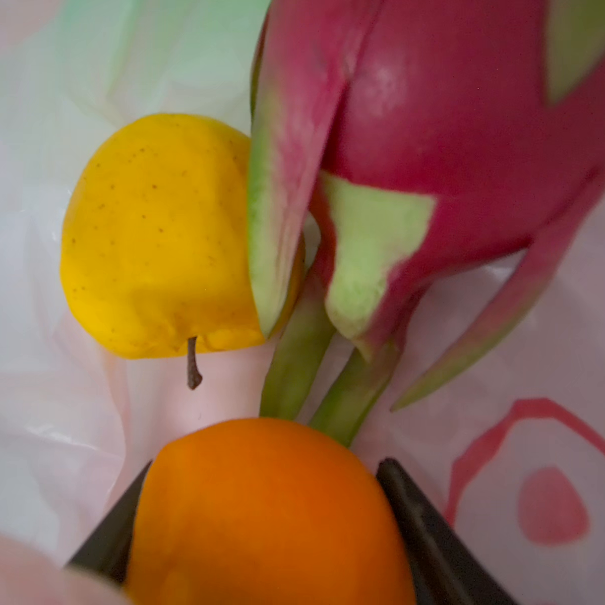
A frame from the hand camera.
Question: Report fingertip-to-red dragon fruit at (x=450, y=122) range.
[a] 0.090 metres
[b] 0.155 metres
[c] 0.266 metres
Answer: a

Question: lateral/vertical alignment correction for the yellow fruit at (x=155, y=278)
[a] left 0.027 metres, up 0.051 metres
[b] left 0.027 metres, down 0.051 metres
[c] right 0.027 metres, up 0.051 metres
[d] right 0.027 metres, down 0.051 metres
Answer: a

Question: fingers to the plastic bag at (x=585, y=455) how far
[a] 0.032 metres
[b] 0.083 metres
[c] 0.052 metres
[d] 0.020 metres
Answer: b

